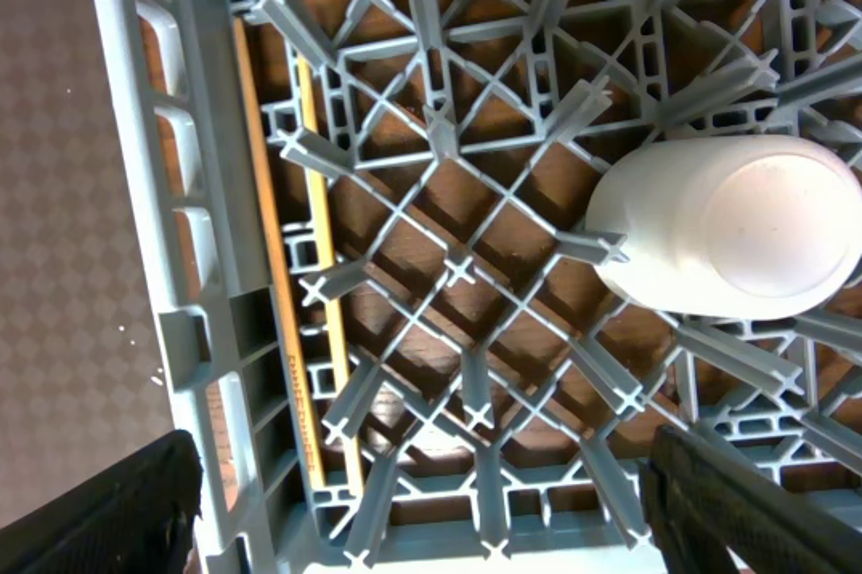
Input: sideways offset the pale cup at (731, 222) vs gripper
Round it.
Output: 0.10 metres right
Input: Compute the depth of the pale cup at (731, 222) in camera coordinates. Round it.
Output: 0.16 metres
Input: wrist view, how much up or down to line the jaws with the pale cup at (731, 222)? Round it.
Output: 0.02 metres up
